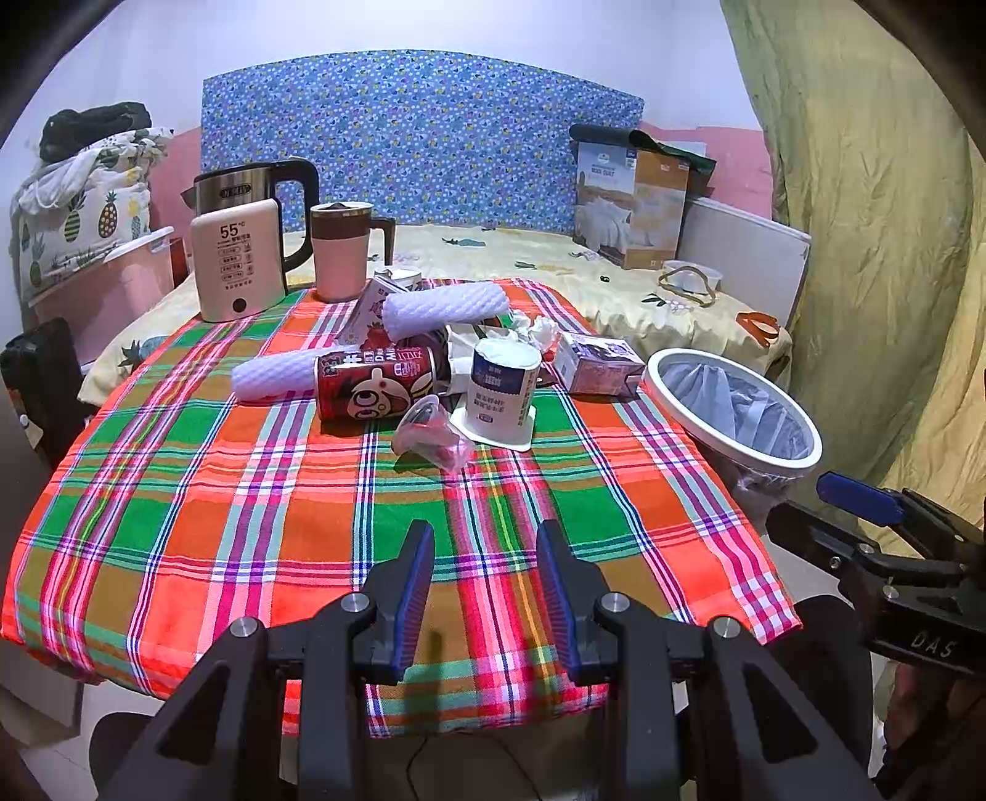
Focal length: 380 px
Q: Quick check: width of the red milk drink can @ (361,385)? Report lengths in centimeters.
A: Close to 4.9 cm.
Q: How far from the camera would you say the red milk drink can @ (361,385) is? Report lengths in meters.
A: 0.243 m.
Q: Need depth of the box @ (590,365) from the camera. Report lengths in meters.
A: It's roughly 0.308 m from the lens.
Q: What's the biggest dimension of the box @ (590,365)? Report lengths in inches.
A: Looks like 3.3 in.
